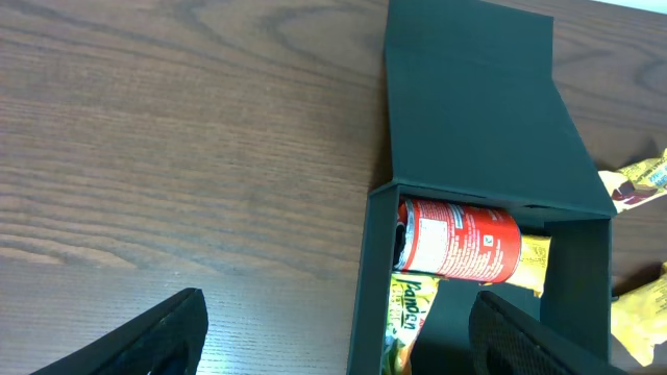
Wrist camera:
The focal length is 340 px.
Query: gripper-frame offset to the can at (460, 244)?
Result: Right by 100 mm, then down by 88 mm, then forward by 154 mm
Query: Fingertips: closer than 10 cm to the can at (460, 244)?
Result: No
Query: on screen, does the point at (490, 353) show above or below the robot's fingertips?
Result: Below
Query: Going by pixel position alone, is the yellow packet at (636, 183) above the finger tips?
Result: Yes
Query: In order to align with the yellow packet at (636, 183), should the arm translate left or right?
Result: Right
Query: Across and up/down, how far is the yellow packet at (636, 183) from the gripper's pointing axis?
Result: Right by 329 mm, then down by 85 mm
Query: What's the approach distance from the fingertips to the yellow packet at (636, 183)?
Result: Roughly 262 mm
